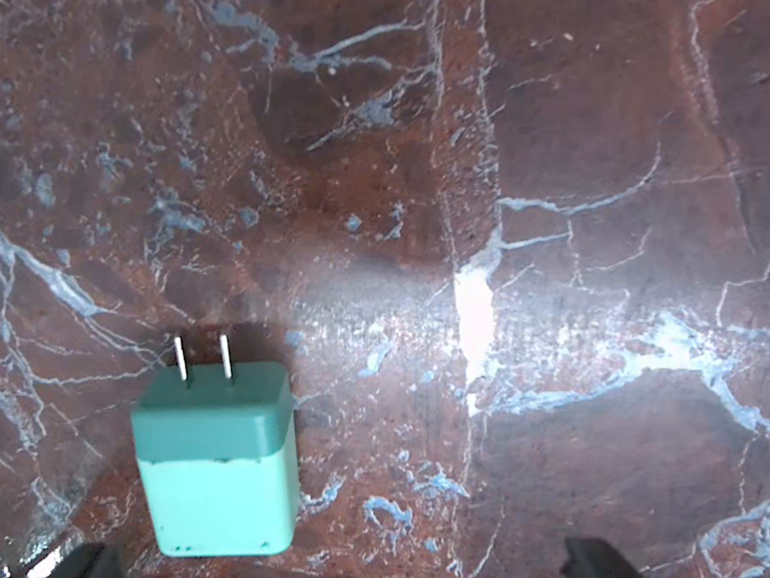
Teleop here, how wide is the teal blue plastic plug at 214,430 so I can set the jaws? Answer in cm.
Answer:
4.2 centimeters or so.
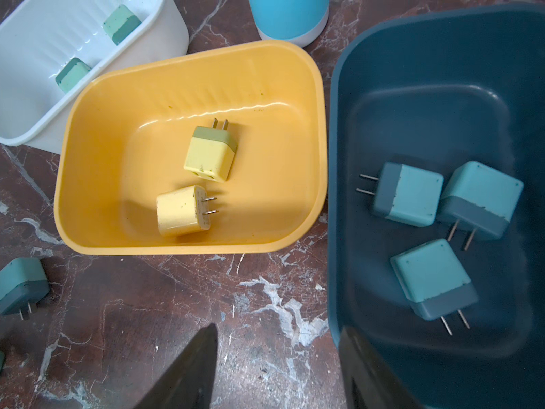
Teleop here, how wide is the yellow plastic tub at 253,84 so I can set the jaws? Answer in cm.
Answer:
16.3 centimeters or so.
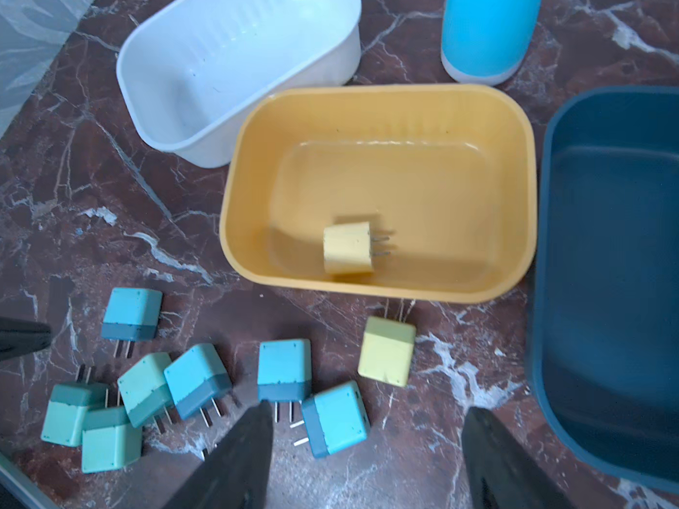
Teleop here, how wide is the blue box at 284,376 so I can set the jaws? Answer in cm.
Answer:
4.4 centimeters or so.
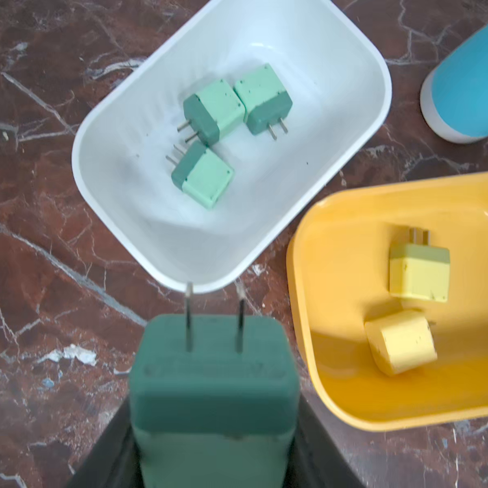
Teleop here, how wide is the banded mint-green plug at 201,175 so I can set the jaws? Answer in cm.
Answer:
4.6 centimeters or so.
